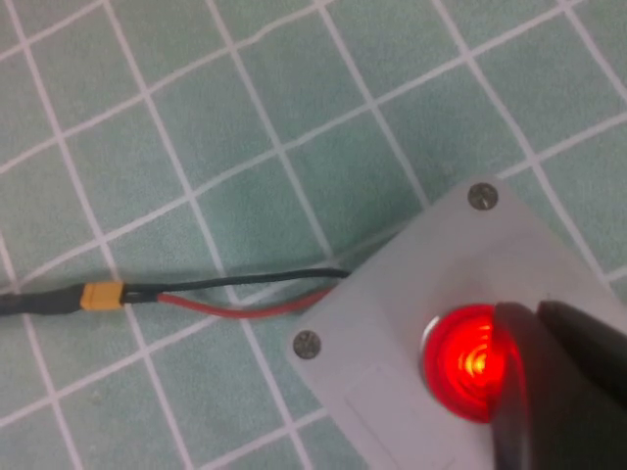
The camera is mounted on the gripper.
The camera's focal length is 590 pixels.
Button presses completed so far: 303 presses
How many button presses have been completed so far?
So far, 303 presses have been completed.
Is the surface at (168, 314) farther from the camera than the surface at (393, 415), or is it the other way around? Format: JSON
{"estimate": "surface at (168, 314)"}
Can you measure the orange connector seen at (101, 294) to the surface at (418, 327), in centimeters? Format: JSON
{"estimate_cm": 13.2}
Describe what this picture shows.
A grey panel with a glowing red round light sits on a green surface with pale grid lines, with red and black wires running from it to a yellow-orange connector and a dark gripper part at the lower right.
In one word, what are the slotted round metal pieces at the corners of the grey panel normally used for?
Fastening
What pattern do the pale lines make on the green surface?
The pale lines form a grid of squares.
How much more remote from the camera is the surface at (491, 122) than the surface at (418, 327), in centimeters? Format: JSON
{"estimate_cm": 7.3}
